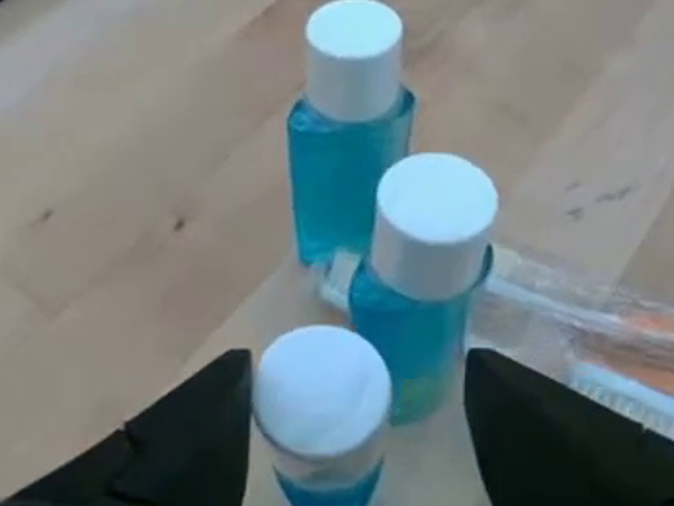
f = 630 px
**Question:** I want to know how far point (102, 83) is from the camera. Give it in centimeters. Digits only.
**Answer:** 25.9

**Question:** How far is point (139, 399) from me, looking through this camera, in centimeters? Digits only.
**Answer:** 18.4

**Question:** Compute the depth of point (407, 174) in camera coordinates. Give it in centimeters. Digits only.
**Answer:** 12.0

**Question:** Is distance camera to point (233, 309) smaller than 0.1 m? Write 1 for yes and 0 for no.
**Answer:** 0

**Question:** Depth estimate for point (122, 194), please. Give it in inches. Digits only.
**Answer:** 8.9

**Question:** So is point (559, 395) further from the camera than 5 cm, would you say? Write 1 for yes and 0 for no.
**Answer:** 1

